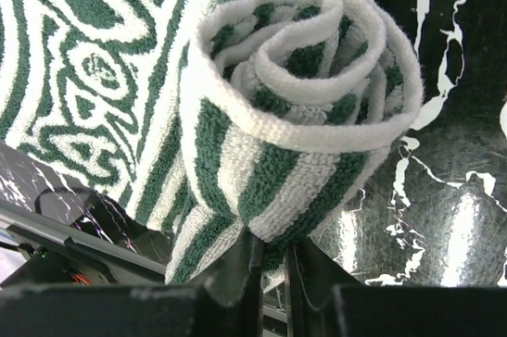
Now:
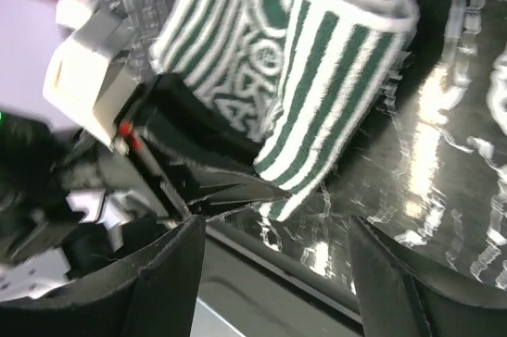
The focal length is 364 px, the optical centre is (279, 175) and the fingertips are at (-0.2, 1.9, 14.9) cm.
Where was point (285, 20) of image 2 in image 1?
[107, 15]
